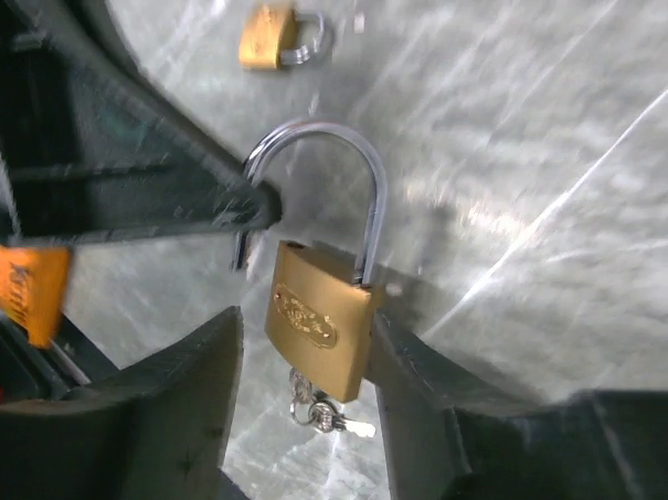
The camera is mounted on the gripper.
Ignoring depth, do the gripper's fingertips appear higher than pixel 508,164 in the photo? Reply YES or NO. NO.
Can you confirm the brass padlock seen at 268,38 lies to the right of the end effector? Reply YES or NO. NO
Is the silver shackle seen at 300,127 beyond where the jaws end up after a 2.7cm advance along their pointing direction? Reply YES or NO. YES
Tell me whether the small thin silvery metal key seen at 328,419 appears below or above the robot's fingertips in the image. The small thin silvery metal key seen at 328,419 appears below the robot's fingertips in the image.
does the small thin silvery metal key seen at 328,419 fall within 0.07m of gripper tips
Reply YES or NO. NO
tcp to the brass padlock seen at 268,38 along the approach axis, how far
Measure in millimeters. Around 175mm forward.
